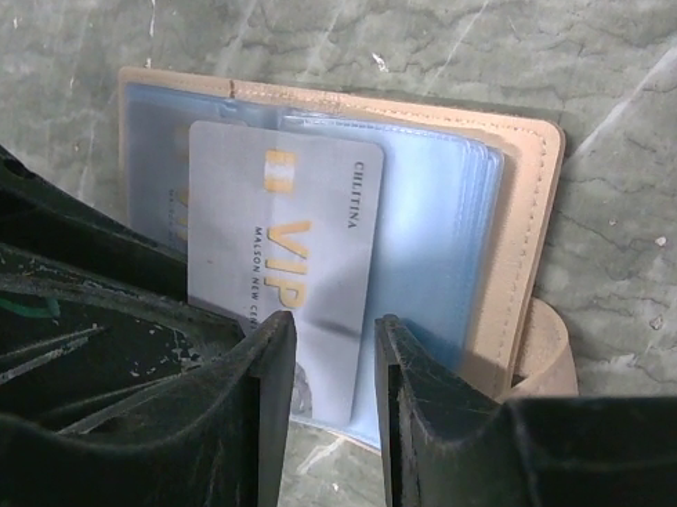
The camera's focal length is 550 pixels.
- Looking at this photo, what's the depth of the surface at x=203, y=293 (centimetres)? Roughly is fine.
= 17
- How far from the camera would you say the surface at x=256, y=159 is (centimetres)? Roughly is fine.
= 16
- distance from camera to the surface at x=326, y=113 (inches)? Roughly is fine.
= 6
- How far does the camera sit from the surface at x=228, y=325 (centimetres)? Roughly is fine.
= 17
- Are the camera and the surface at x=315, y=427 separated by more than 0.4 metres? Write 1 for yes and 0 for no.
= 0
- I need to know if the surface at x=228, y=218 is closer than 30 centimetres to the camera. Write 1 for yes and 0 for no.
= 1
